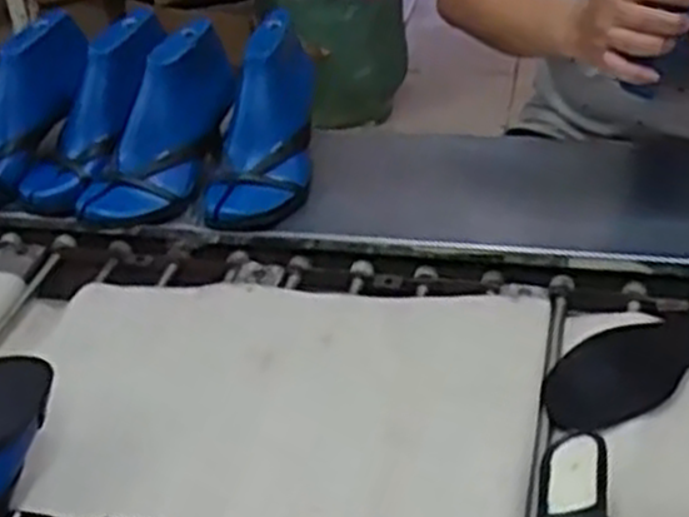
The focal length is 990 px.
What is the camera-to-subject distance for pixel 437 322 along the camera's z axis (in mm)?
929

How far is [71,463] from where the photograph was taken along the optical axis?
79.6cm

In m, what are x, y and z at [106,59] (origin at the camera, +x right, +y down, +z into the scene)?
(-0.267, -0.223, 1.097)

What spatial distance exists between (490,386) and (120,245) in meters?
0.43

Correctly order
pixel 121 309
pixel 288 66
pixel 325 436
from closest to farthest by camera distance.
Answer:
pixel 325 436 < pixel 121 309 < pixel 288 66

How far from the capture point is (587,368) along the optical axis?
34.12 inches

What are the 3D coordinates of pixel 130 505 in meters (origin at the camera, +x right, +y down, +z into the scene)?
(-0.166, 0.191, 0.763)

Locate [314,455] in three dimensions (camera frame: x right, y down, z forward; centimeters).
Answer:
(-2.4, 15.8, 80.1)

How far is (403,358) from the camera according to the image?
35.09 inches

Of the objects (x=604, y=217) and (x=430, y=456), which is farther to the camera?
(x=604, y=217)

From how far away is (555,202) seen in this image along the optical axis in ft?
4.00

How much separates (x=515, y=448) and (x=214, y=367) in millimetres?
275

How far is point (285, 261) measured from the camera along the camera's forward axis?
1018 mm

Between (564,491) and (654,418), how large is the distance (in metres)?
0.15

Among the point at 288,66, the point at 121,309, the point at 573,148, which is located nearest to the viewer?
the point at 121,309

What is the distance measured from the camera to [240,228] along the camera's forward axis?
103.3cm

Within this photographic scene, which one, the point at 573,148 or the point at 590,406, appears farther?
the point at 573,148

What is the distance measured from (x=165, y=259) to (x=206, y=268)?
46 mm

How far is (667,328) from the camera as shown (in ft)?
2.96

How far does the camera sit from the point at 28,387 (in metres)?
0.77

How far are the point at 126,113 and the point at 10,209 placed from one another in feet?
0.56

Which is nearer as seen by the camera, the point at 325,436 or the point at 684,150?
the point at 325,436

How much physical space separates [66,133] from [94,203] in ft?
0.34
